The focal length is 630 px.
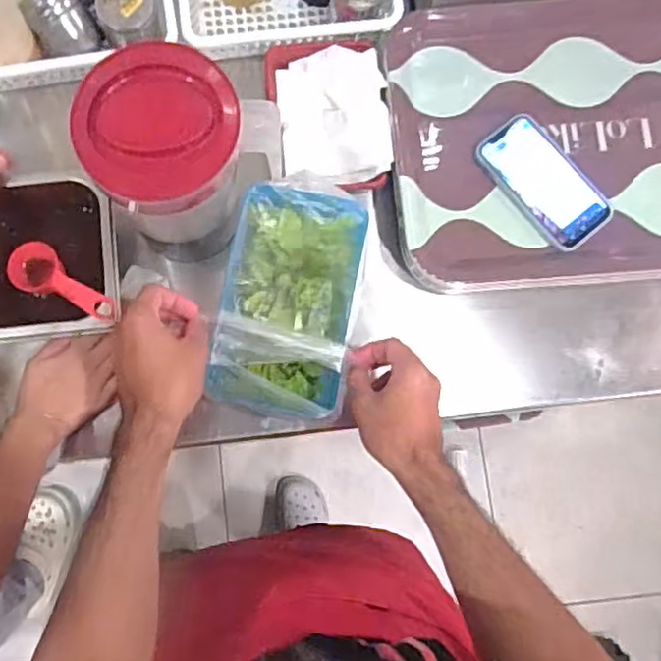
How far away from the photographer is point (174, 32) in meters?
0.712

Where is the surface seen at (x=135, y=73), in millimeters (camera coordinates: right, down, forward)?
(-158, -205, 499)

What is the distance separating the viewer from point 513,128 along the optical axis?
72.6cm

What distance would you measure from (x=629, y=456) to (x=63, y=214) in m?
1.451

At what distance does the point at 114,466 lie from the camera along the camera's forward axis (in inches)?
18.54

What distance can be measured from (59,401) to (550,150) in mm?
594

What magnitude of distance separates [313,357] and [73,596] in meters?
0.290

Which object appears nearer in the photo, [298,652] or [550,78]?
[298,652]

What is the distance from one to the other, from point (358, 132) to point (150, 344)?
379mm

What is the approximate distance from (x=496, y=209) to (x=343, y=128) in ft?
0.645

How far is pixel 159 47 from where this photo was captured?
501mm

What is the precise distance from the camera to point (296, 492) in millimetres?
1434

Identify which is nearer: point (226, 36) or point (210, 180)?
point (210, 180)

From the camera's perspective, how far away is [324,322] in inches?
24.11

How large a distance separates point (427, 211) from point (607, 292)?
223 millimetres

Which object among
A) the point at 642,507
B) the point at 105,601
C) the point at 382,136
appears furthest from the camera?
the point at 642,507

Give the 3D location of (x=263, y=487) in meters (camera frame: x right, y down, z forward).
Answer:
(-0.167, 0.376, 1.494)

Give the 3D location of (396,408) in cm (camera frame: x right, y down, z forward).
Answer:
(5.4, 6.8, 56.1)

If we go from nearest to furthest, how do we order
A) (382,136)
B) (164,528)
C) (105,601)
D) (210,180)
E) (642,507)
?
(105,601)
(210,180)
(382,136)
(164,528)
(642,507)

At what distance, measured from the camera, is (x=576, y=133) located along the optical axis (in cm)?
73.9

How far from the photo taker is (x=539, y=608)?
1.557ft

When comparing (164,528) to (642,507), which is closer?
(164,528)

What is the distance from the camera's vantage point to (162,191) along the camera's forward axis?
0.529m
